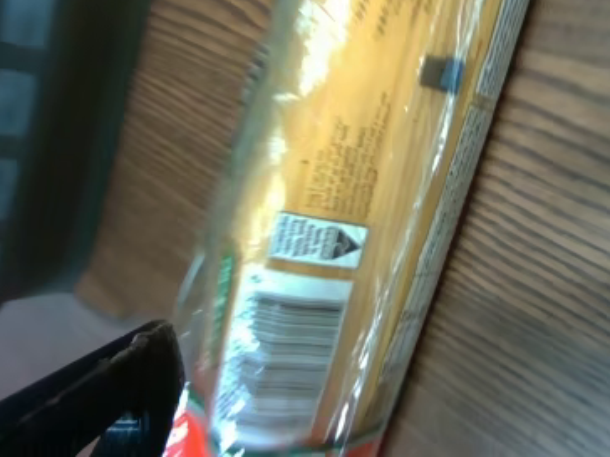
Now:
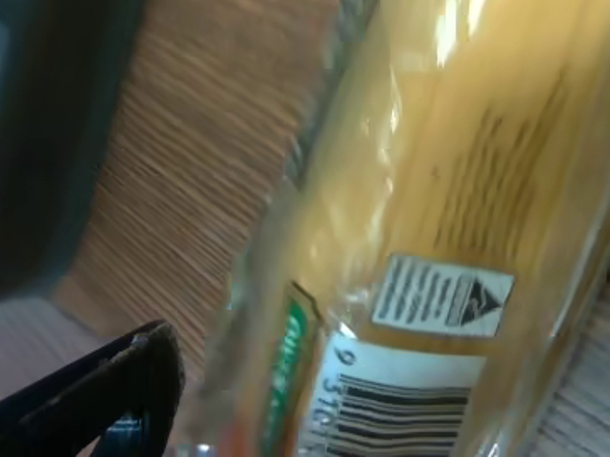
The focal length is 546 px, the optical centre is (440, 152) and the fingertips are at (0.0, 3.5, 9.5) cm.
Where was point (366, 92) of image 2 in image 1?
[262, 115]
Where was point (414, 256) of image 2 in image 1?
[295, 214]
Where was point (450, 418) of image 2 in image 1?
[330, 320]
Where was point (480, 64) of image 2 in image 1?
[327, 95]
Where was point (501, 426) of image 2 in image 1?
[369, 328]
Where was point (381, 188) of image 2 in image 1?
[270, 171]
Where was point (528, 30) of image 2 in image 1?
[355, 74]
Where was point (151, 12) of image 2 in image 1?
[143, 57]
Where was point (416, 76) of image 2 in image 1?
[287, 104]
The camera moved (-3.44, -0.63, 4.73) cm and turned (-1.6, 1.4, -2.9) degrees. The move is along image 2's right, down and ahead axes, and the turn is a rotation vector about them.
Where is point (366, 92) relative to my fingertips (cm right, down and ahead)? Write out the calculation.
Same point in image 1: (262, 115)
Lens distortion: small
With the camera's turn undone = (262, 115) rotated by (1.6, -1.4, 2.9) degrees = (249, 90)
Shift in x = 249 − 366 = -117 px
Pixels from centre = 249 − 440 = -191 px
Depth = (focal length × move right − pixels from centre × move ahead) ÷ shift = (546 × (-3.44) − (-191) × 4.73) ÷ (-117) = (-1878.24 − (-903.43)) ÷ (-117) = -974.81 ÷ (-117) = 8.3 cm
Right of the camera = (x − centre x) × depth ÷ focal length = (366 − 440) × 8.3 ÷ 546 = -1.1 cm
Down from the camera = (y − centre y) × depth ÷ focal length = (92 − 152) × 8.3 ÷ 546 = -0.9 cm
Offset = (right, down, depth) − fingertips = (-1.1, -0.9, 8.3) − (0.0, 3.5, 9.5) = (-1.1, -4.4, -1.2) cm
Between the fingers? no
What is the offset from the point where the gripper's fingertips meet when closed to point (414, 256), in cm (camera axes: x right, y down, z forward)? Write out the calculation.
Same point in image 1: (295, 214)
Lens distortion: small
With the camera's turn undone = (295, 214) rotated by (1.6, -1.4, 2.9) degrees = (278, 191)
Shift in x = 278 − 414 = -136 px
Pixels from centre = 278 − 440 = -162 px
Depth = (focal length × move right − pixels from centre × move ahead) ÷ shift = (546 × (-3.44) − (-162) × 4.73) ÷ (-136) = (-1878.24 − (-766.26)) ÷ (-136) = -1111.98 ÷ (-136) = 8.2 cm
Right of the camera = (x − centre x) × depth ÷ focal length = (414 − 440) × 8.2 ÷ 546 = -0.4 cm
Down from the camera = (y − centre y) × depth ÷ focal length = (256 − 152) × 8.2 ÷ 546 = 1.6 cm
Offset = (right, down, depth) − fingertips = (-0.4, 1.6, 8.2) − (0.0, 3.5, 9.5) = (-0.4, -1.9, -1.3) cm
Between the fingers? no
